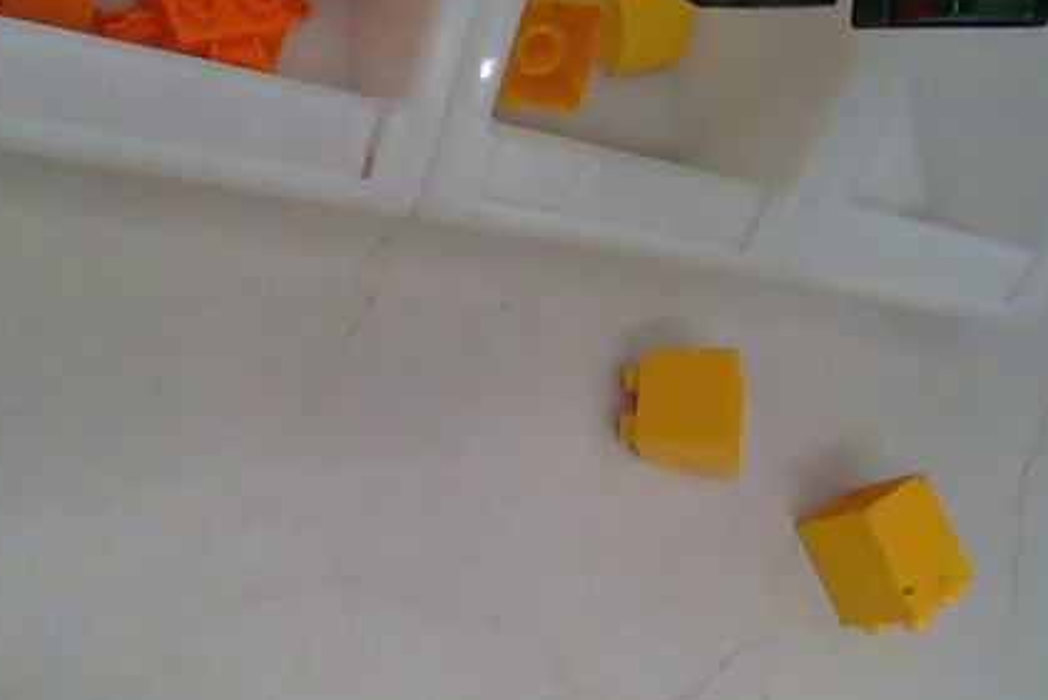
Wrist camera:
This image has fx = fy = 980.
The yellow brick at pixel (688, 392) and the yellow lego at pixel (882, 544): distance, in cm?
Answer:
7.8cm
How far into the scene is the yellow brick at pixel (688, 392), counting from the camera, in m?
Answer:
0.294m
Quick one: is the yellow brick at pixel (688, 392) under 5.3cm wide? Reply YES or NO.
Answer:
YES
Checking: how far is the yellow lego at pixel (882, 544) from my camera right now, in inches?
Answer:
11.9in
